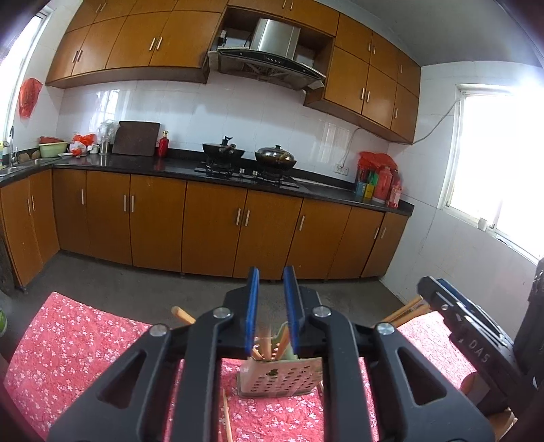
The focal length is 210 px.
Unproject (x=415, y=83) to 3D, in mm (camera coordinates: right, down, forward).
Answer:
(1509, -1448, 1421)

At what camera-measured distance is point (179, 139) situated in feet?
5.016

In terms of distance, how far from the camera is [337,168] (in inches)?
77.17

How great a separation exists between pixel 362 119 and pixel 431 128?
74.9cm

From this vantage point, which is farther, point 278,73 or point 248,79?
point 248,79

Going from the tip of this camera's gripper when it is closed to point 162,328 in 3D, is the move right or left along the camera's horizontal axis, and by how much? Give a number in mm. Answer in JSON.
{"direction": "left", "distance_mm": 45}

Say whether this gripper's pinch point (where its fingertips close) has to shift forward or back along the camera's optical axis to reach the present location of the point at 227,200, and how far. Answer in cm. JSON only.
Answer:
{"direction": "forward", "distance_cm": 112.4}

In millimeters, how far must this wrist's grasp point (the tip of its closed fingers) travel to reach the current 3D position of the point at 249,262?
1366

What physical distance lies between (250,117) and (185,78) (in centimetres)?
66.6

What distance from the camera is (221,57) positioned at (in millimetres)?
1084

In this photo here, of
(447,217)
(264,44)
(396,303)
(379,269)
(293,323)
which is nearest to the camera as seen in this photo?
(293,323)

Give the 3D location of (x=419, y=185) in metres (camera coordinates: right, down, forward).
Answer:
(1.409, -0.352, 1.610)

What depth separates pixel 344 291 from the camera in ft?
5.546

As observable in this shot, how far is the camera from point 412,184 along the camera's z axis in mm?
1682

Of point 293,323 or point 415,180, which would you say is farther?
point 415,180

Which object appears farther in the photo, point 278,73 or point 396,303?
point 396,303

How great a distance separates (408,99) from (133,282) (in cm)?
284.3

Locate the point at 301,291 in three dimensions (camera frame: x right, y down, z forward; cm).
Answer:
(1.5, 3.6, 10.2)

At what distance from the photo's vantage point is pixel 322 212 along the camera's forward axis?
1445 mm

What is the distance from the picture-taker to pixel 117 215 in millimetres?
1095

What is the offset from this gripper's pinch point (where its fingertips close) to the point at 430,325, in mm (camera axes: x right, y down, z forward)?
(525, 306, 346)

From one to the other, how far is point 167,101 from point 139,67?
0.448 meters

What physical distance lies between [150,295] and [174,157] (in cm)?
109.4

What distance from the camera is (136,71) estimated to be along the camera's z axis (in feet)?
3.286

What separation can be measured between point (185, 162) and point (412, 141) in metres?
2.115

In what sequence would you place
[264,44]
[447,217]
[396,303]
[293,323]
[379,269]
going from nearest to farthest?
[293,323]
[264,44]
[447,217]
[396,303]
[379,269]

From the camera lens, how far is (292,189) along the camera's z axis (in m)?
1.353
